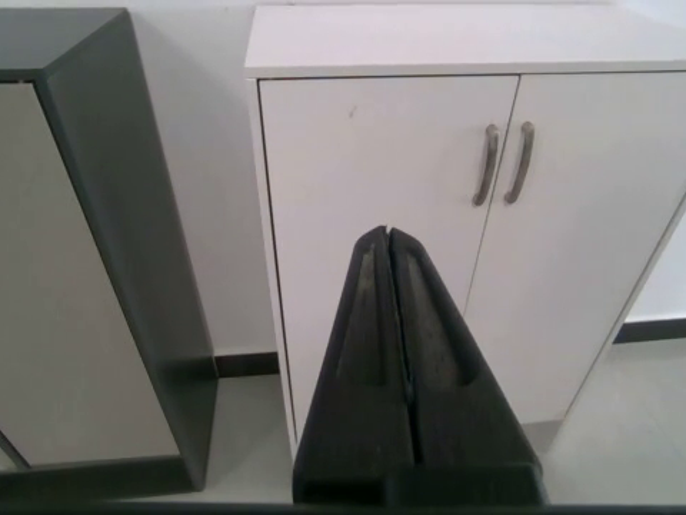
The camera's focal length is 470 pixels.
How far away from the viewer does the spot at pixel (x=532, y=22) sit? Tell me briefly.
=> Maybe 622 mm.
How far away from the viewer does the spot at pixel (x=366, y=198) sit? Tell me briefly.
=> Maybe 589 mm.
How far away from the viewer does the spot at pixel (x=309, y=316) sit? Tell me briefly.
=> Maybe 728 mm.
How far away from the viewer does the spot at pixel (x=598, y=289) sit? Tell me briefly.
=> Maybe 750 mm.
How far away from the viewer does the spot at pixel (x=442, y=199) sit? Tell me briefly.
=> Maybe 604 mm.
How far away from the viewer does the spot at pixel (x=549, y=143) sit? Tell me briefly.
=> Maybe 564 mm.
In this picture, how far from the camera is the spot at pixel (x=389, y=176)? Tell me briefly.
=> Roughly 571 mm.
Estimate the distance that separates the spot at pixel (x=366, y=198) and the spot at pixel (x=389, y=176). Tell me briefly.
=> Best guess: 41 mm.
